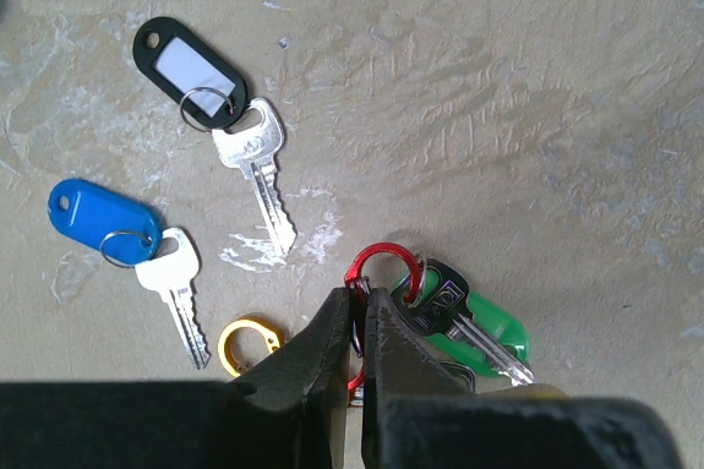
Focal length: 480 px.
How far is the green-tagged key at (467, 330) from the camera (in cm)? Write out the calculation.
Actual span ≈ 2.2 cm
Opposite edges: (449, 354), (490, 302)
Span in pixels = √((490 − 449)² + (354 − 302)²) = 66 px
Distance = focal length × actual span ÷ span in pixels = 480 × 2.2 ÷ 66 = 16.0 cm
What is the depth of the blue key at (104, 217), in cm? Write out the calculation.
Actual span ≈ 2.1 cm
Opposite edges: (92, 246), (115, 195)
Span in pixels = √((115 − 92)² + (246 − 195)²) = 56 px
Distance = focal length × actual span ÷ span in pixels = 480 × 2.1 ÷ 56 = 18.0 cm
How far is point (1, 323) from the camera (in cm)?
19.1
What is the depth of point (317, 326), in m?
0.107
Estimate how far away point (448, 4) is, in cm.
14.9
